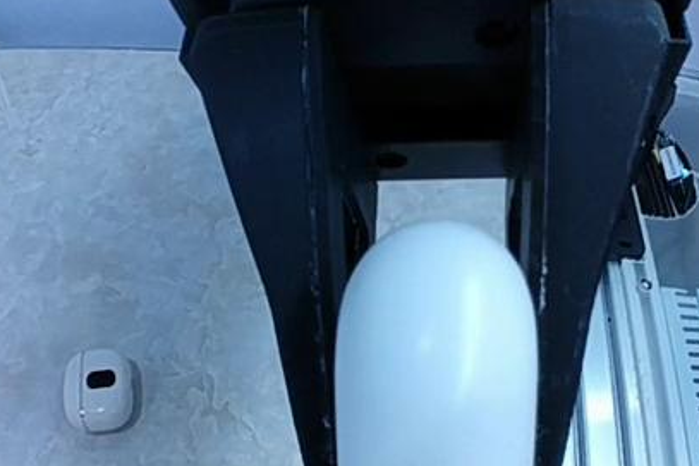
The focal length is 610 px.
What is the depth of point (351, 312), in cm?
6.3
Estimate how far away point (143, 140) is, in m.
0.501
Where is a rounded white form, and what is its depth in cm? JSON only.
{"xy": [438, 355], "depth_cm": 5.8}
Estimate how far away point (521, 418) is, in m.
0.062
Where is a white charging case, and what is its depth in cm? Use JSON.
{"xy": [98, 387], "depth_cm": 32.2}
